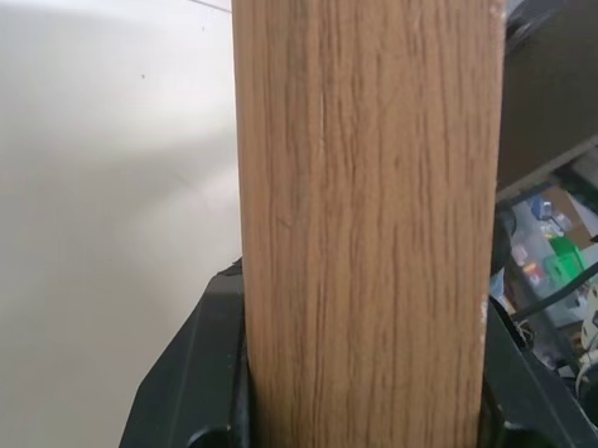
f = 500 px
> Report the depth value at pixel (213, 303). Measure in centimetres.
The camera is 7.5 cm from pixel (213, 303).
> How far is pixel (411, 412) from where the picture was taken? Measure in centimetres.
About 6.1 cm.
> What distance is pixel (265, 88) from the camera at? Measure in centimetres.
6.1 cm.
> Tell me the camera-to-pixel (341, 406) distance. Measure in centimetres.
6.1 cm from the camera.
